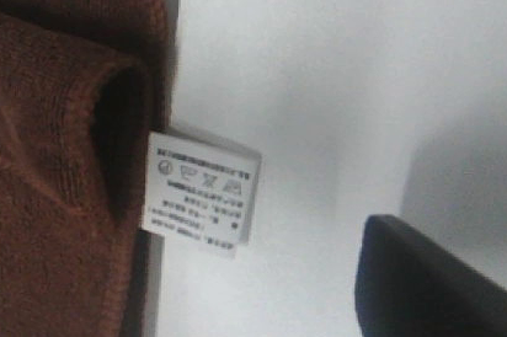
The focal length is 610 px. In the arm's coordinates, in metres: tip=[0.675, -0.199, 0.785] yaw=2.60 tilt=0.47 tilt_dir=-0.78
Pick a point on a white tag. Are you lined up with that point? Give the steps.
White tag: pixel (199, 183)
Where the gripper would land: (210, 220)
Offset right in the image ≈ -0.003 m
Offset up in the image ≈ 0.009 m
Image right, in the arm's axes = (cos(yaw), sin(yaw)) = (cos(2.60), sin(2.60)) = (-0.857, 0.516)
Image up, in the arm's axes = (-sin(yaw), cos(yaw)) = (-0.516, -0.857)
Move = offset right × image right + offset up × image up = -0.003 × (-0.857, 0.516) + 0.009 × (-0.516, -0.857) = (-0.002, -0.009) m
Goal = tip + move = (0.675, -0.199) + (-0.002, -0.009) = (0.673, -0.208) m
Length of the move = √((-0.002)² + (-0.009)²) = 0.009 m
Lined up (within 0.02 m)? 0.009 < 0.02, so yes
